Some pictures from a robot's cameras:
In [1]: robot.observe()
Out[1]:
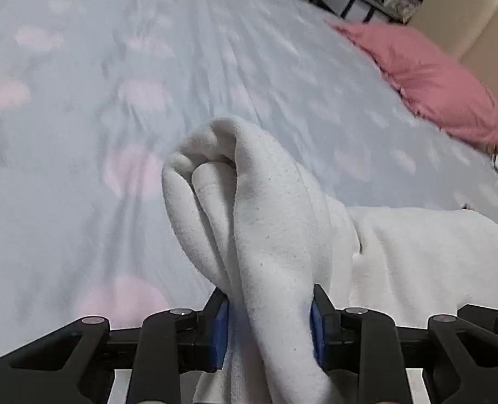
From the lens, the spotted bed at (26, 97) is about 37.8 cm away.
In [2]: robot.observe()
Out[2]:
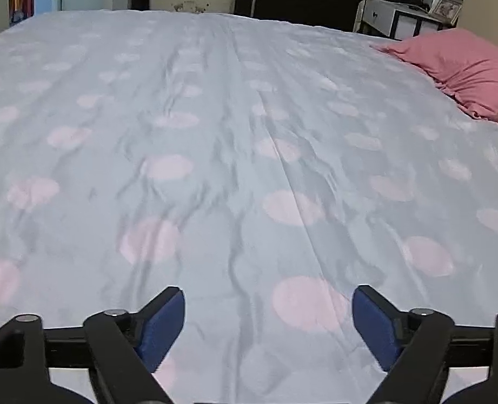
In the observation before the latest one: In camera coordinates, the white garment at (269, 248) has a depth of 13.0 cm.
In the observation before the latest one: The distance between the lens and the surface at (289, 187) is 14.2 cm.
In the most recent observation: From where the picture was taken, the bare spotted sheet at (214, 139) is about 63.2 cm away.
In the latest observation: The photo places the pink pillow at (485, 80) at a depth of 98.4 cm.
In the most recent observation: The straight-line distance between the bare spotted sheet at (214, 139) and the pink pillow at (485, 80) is 85.0 cm.
